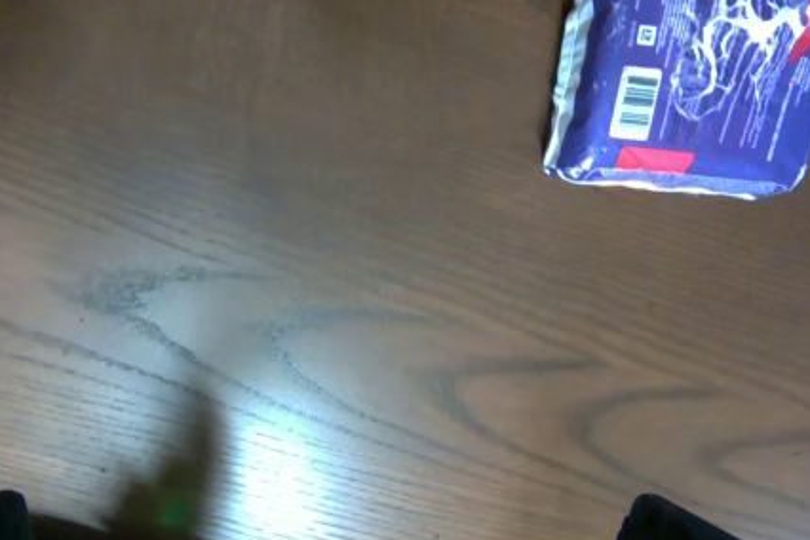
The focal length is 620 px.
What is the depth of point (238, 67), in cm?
33.1
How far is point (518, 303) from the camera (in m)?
0.38
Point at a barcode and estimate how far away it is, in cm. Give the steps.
Position in the image: (641, 78)
Endpoints: (628, 139), (643, 68)
Size in the image = sqrt((643 - 628)^2 + (139 - 68)^2) = 73 px
Actual size: about 3.3 cm
Depth = focal length * actual size / size in the image = 620 * 3.3 / 73 = 28.0 cm
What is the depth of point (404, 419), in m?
0.39
